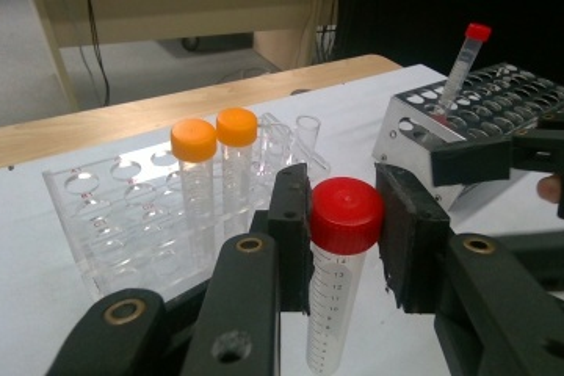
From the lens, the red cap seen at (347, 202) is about 3.6 inches away.
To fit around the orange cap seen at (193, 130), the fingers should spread 0.8 inches.
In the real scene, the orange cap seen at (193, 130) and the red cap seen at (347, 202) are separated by 3.8 inches, point to point.
